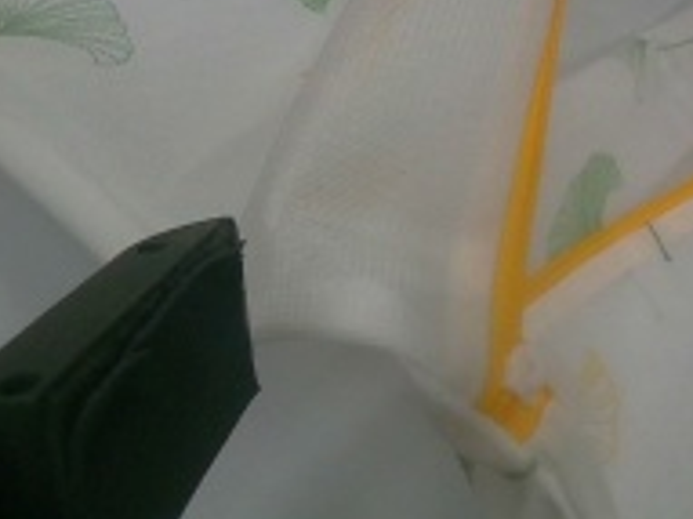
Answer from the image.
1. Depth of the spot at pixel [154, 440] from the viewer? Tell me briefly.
Close to 3.0 in.
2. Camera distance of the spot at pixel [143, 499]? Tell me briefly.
Approximately 3.0 in.
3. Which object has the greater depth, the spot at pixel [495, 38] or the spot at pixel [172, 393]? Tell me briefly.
The farther one is the spot at pixel [495, 38].
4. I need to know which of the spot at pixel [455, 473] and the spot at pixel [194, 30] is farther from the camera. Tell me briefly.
That's the spot at pixel [194, 30].
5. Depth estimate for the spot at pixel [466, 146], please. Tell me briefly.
4.8 in or so.
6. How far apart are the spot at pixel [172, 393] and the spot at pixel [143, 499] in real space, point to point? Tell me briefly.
They're about 0.4 in apart.
